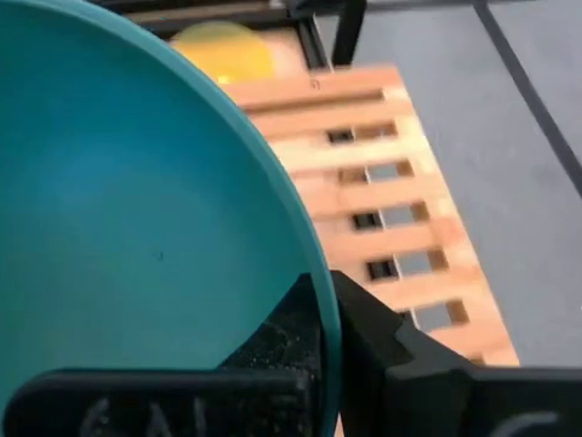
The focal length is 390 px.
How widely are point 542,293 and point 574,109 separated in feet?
2.759

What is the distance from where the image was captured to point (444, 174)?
1463mm

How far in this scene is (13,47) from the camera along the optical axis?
0.315 ft

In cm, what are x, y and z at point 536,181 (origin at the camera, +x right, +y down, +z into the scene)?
(90.9, -13.7, 147.3)

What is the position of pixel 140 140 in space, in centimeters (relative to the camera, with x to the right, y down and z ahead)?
(-4.3, -2.2, 10.9)

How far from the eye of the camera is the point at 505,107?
5.315 feet

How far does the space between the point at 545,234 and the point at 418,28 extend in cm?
105.6

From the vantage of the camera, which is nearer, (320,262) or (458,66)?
(320,262)

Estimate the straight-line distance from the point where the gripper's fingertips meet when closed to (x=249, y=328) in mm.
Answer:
25

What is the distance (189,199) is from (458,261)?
14.5cm

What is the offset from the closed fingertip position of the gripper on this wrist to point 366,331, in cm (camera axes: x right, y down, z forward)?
(0.6, 0.1, -3.9)

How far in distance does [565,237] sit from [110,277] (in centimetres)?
160.9

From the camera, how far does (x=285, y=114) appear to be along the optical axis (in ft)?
0.762

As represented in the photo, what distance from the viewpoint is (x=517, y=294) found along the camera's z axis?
127.9 centimetres

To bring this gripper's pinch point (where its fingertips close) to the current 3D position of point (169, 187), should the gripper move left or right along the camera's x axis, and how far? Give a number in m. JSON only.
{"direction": "left", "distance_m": 0.043}

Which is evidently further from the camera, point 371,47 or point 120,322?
point 371,47

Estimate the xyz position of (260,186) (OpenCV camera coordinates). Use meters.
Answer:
(-0.008, -0.008, 0.101)

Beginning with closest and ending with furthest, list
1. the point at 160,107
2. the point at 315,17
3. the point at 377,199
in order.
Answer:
the point at 160,107 < the point at 377,199 < the point at 315,17

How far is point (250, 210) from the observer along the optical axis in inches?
4.20

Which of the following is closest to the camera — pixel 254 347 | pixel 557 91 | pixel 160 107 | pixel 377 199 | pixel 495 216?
pixel 254 347

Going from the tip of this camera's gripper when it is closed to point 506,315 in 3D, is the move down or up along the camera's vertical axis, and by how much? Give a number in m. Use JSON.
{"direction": "down", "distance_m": 0.285}

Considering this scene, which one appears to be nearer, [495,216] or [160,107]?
[160,107]

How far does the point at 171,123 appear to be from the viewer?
0.339ft

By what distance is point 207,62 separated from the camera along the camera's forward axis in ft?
1.421

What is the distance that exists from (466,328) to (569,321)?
135.9 cm

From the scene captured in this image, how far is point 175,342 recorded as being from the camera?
124 mm

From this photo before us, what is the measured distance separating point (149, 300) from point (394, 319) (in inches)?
3.25
